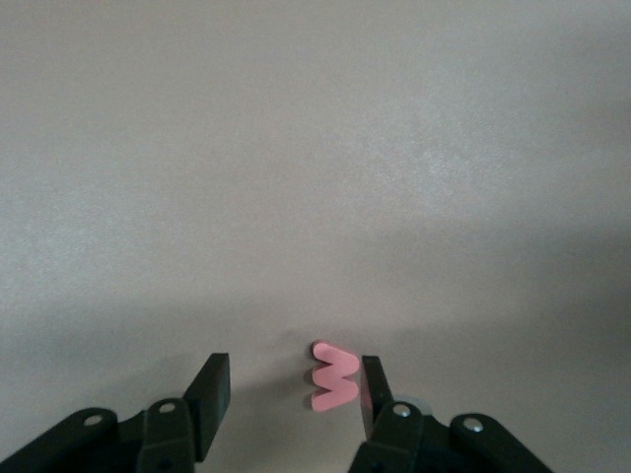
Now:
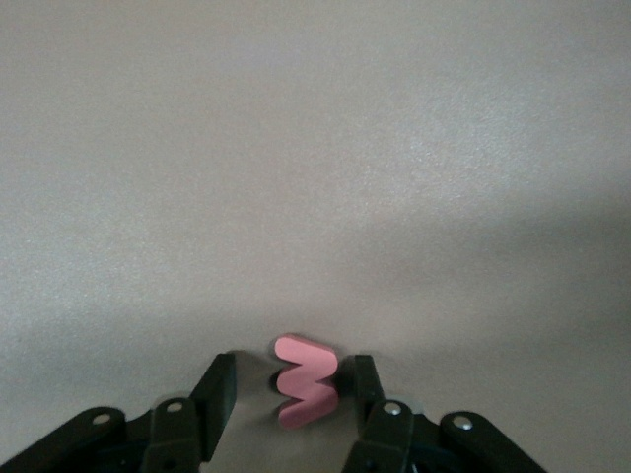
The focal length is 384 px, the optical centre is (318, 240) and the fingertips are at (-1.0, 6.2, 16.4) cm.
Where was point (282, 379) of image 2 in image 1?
[316, 374]
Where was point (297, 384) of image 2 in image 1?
[326, 378]
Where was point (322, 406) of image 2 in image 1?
[347, 396]
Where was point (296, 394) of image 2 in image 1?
[326, 386]
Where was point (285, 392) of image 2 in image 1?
[318, 384]
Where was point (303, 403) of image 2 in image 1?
[331, 393]
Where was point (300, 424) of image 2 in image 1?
[328, 408]
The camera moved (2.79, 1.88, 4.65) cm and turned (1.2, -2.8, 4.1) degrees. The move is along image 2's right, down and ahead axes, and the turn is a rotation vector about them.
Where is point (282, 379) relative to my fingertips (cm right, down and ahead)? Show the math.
Same point in image 1: (316, 374)
Lens distortion: small
With the camera's turn undone = (316, 374) rotated by (-1.2, 2.8, -4.1) degrees = (345, 382)
Parallax in x = 345 − 282 = 63 px
Pixels from centre = 345 − 318 = 27 px
Depth = (focal length × move right − pixels from centre × move ahead) / parallax = (384 × 2.79 − 27 × 4.65) / 63 = (1071.36 − 125.55) / 63 = 945.81 / 63 = 15.0 cm
Right of the camera = (x − centre x) × depth / focal length = (282 − 318) × 15.0 / 384 = -1.4 cm
Down from the camera = (y − centre y) × depth / focal length = (379 − 240) × 15.0 / 384 = 5.4 cm
Offset = (right, down, depth) − fingertips = (-1.4, 5.4, 15.0) − (-1.0, 6.2, 16.4) = (-0.4, -0.8, -1.4) cm
Between the fingers? yes
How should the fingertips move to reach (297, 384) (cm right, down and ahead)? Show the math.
Same point in image 1: (326, 378)
Lens distortion: small
With the camera's turn undone = (326, 378) rotated by (-1.2, 2.8, -4.1) degrees = (355, 386)
Parallax in x = 355 − 297 = 58 px
Pixels from centre = 355 − 318 = 37 px
Depth = (focal length × move right − pixels from centre × move ahead) / parallax = (384 × 2.79 − 37 × 4.65) / 58 = (1071.36 − 172.05) / 58 = 899.31 / 58 = 15.5 cm
Right of the camera = (x − centre x) × depth / focal length = (297 − 318) × 15.5 / 384 = -0.8 cm
Down from the camera = (y − centre y) × depth / focal length = (384 − 240) × 15.5 / 384 = 5.8 cm
Offset = (right, down, depth) − fingertips = (-0.8, 5.8, 15.5) − (-1.0, 6.2, 16.4) = (0.2, -0.4, -0.9) cm
Between the fingers? yes
